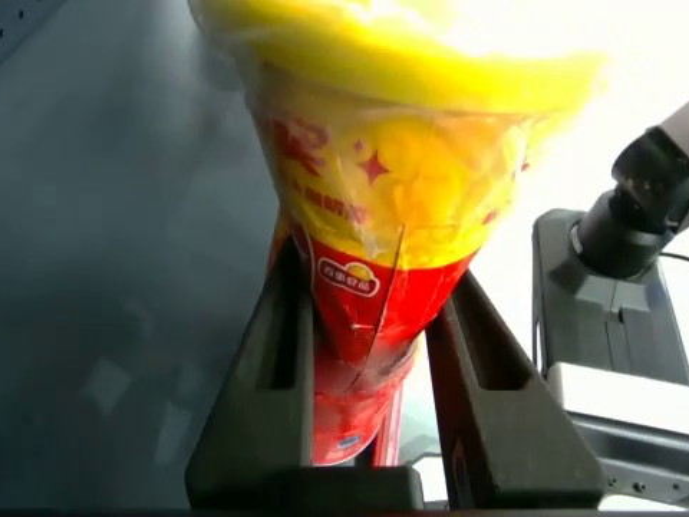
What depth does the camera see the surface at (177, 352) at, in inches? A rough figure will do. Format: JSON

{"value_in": 9}

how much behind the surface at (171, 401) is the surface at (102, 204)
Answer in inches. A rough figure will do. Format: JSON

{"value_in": 2}

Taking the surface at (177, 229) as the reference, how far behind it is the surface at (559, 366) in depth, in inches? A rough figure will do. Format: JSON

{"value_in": 8}

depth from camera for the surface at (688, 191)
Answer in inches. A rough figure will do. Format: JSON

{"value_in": 16}

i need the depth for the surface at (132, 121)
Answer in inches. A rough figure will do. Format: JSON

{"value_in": 12}

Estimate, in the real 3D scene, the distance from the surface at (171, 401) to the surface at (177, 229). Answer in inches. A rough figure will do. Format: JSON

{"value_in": 4}

